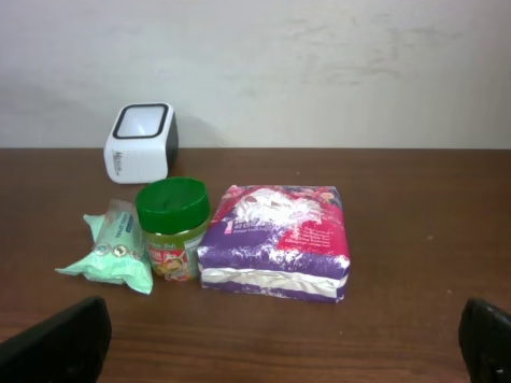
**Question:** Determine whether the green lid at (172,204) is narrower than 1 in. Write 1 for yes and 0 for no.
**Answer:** 0

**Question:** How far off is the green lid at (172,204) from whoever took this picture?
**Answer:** The depth is 30.9 cm.

